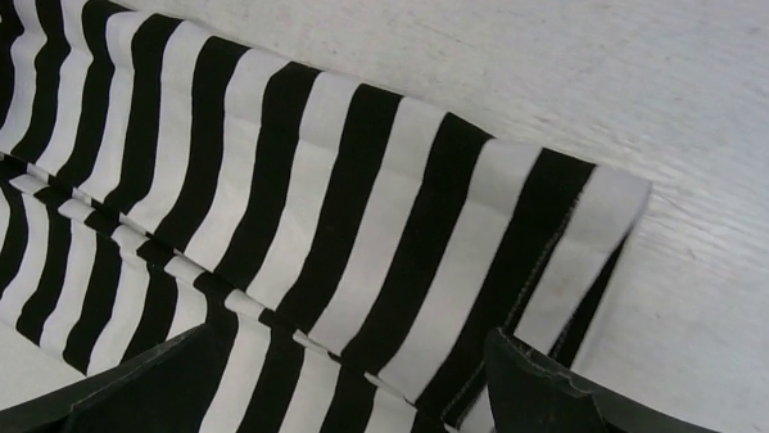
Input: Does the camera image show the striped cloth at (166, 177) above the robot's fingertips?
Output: yes
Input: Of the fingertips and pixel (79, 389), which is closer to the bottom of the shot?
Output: pixel (79, 389)
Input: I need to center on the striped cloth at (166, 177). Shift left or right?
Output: left
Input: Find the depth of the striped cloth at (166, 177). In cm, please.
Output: 25.6 cm
